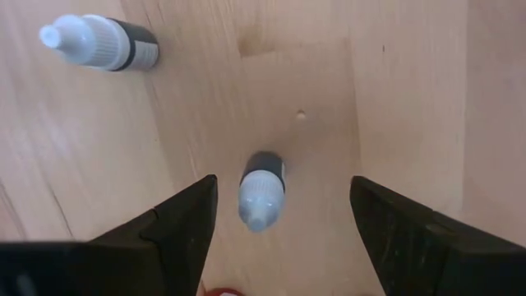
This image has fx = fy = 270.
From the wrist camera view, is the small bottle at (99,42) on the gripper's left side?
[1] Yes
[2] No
1

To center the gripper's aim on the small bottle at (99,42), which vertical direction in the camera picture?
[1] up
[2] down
1

